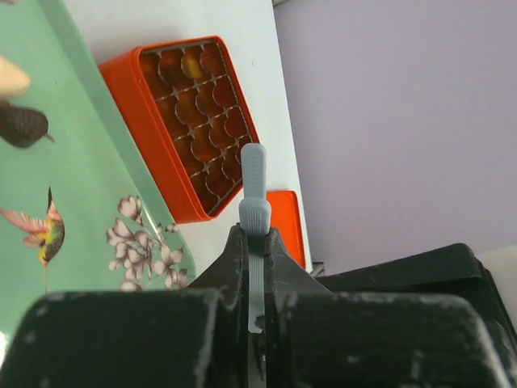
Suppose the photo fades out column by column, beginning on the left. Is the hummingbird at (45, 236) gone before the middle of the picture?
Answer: yes
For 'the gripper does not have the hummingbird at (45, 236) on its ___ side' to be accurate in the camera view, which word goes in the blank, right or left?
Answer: right
